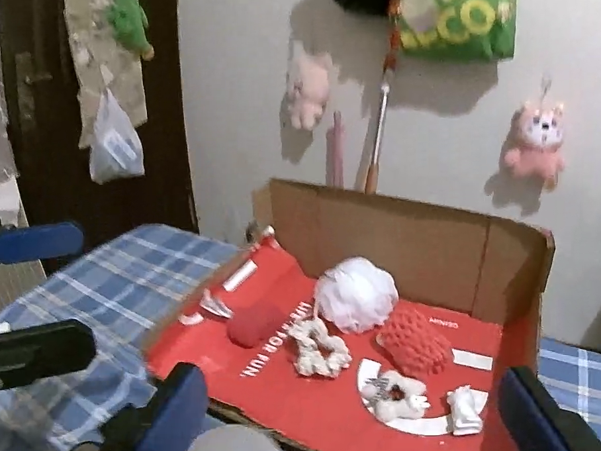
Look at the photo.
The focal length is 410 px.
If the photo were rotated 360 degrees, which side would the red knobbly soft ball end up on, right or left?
right
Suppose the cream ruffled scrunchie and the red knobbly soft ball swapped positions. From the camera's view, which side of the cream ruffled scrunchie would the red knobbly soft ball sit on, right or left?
left
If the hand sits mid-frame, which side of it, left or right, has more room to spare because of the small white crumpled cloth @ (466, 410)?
left
